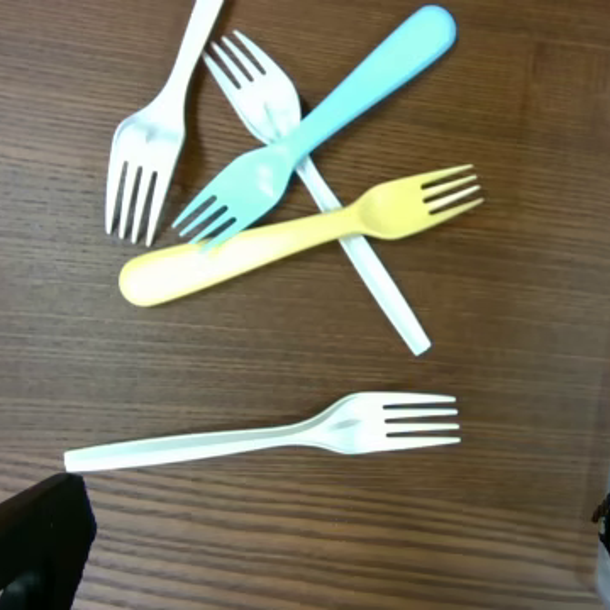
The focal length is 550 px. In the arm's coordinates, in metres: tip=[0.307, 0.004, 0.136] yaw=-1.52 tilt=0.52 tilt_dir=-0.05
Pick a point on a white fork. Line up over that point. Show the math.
White fork: pixel (351, 431)
Going straight down, the gripper lands at: (332, 404)
Error right in the image: about 0.008 m
Error up in the image: about -0.011 m
Image right, in the arm's axes = (cos(yaw), sin(yaw)) = (cos(-1.52), sin(-1.52)) = (0.051, -0.999)
Image up, in the arm's axes = (-sin(yaw), cos(yaw)) = (0.999, 0.051)
Move = error right * image right + error up * image up = 0.008 * (0.051, -0.999) + (-0.011) * (0.999, 0.051) = (-0.011, -0.009) m
Target = tip + move = (0.307, 0.004) + (-0.011, -0.009) = (0.296, -0.005) m
Distance to move = sqrt((-0.011)^2 + (-0.009)^2) = 0.014 m
Already lined up (within 0.02 m)? 0.014 < 0.02, so yes
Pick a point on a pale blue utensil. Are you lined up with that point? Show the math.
Pale blue utensil: pixel (243, 194)
Going straight down, the gripper lands at: (332, 404)
Error right in the image: about -0.040 m
Error up in the image: about 0.088 m
Image right, in the arm's axes = (cos(yaw), sin(yaw)) = (cos(-1.52), sin(-1.52)) = (0.051, -0.999)
Image up, in the arm's axes = (-sin(yaw), cos(yaw)) = (0.999, 0.051)
Move = error right * image right + error up * image up = -0.040 * (0.051, -0.999) + 0.088 * (0.999, 0.051) = (0.086, 0.044) m
Target = tip + move = (0.307, 0.004) + (0.086, 0.044) = (0.393, 0.048) m
Distance to move = sqrt(0.086^2 + 0.044^2) = 0.097 m
Lined up (within 0.02 m)? 0.097 >= 0.02, so no
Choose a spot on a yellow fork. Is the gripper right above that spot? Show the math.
Yellow fork: pixel (390, 214)
Going straight down, the gripper lands at: (332, 404)
Error right in the image: about 0.023 m
Error up in the image: about 0.083 m
Image right, in the arm's axes = (cos(yaw), sin(yaw)) = (cos(-1.52), sin(-1.52)) = (0.051, -0.999)
Image up, in the arm's axes = (-sin(yaw), cos(yaw)) = (0.999, 0.051)
Move = error right * image right + error up * image up = 0.023 * (0.051, -0.999) + 0.083 * (0.999, 0.051) = (0.084, -0.019) m
Target = tip + move = (0.307, 0.004) + (0.084, -0.019) = (0.391, -0.015) m
Distance to move = sqrt(0.084^2 + (-0.019)^2) = 0.086 m
Lined up (within 0.02 m)? 0.086 >= 0.02, so no
